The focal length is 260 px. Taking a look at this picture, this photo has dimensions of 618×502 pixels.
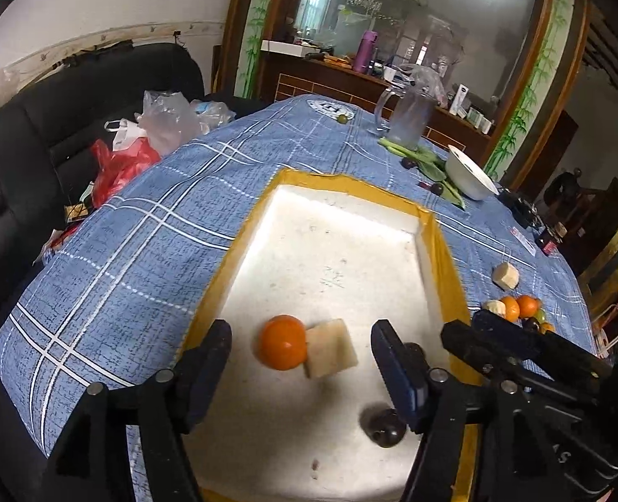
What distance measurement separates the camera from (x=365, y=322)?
204mm

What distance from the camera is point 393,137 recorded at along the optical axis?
50.2 cm

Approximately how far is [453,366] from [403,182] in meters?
0.291

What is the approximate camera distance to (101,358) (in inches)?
4.56

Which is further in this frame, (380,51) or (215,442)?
(380,51)

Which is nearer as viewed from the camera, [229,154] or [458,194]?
[229,154]

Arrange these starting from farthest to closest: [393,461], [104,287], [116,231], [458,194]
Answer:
[458,194] → [116,231] → [104,287] → [393,461]

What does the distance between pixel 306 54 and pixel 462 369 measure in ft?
4.187

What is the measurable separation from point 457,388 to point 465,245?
32.5cm

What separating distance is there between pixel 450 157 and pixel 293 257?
421mm

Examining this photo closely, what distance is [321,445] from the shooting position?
12.9 cm

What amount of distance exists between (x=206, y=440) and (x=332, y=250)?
19.7cm

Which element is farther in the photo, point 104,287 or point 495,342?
point 104,287

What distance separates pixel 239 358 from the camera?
0.515 ft

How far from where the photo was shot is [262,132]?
38.0cm

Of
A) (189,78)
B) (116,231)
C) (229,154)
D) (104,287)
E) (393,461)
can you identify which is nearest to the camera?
(393,461)

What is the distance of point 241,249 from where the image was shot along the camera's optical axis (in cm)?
19.6

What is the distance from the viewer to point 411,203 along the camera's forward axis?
0.276 metres

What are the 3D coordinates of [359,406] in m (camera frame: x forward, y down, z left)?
(0.153, 0.108, -0.036)

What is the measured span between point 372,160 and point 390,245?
0.213 m

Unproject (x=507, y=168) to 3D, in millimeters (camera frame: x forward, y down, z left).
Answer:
(1085, -474, -1134)

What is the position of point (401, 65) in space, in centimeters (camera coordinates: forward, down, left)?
(96.8, -91.5, -46.3)

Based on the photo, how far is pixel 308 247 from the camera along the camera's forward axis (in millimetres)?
245
